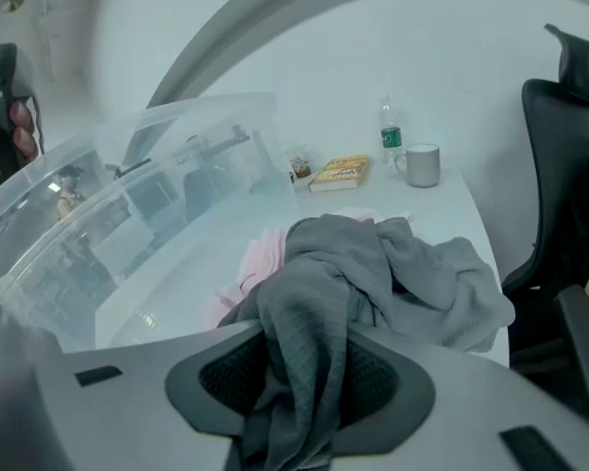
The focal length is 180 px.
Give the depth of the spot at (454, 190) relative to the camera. 13 in.
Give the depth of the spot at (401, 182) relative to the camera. 17 in.
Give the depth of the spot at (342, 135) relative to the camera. 25 in.
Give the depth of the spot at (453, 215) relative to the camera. 11 in.
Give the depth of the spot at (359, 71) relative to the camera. 18 in.
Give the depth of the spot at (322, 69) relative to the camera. 20 in.
